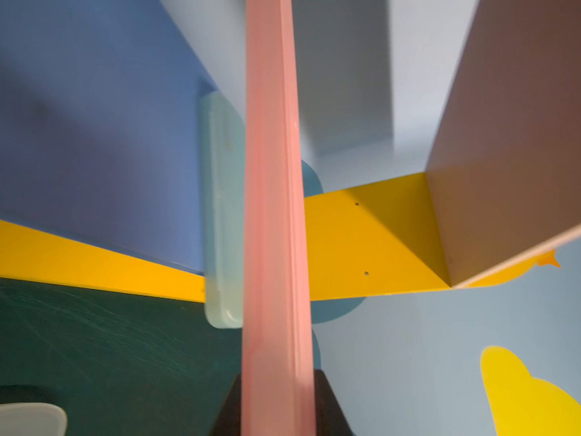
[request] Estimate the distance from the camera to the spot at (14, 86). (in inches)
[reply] About 3.9 inches
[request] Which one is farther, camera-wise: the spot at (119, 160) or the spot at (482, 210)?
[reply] The spot at (482, 210)
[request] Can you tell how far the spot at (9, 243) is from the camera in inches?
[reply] About 7.3 inches
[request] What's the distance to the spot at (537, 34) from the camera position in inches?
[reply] About 6.6 inches
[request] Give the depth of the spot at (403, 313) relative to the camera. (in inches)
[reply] About 27.1 inches
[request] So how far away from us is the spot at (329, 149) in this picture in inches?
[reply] About 20.6 inches
